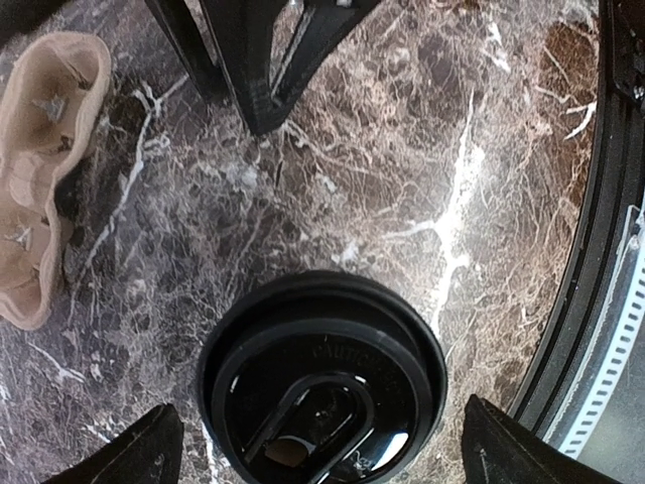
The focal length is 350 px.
Q: Judge whether the takeout coffee @ (320, 378) lies more than 70mm away from the camera. Write 1 for yes and 0 for no.
A: 1
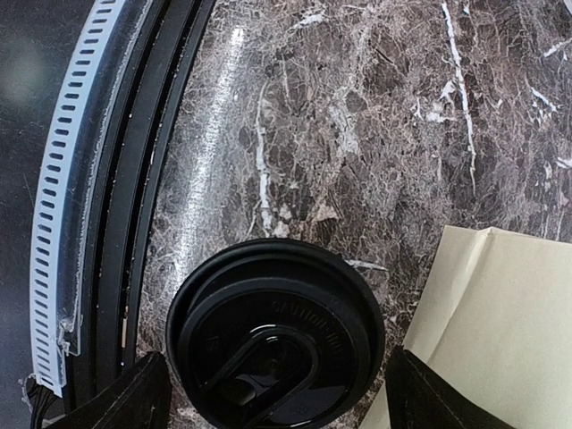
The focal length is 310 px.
Q: Judge whether the spot at (100, 168) lies more than 100mm away from the camera. Write 1 for yes and 0 for no.
A: 1
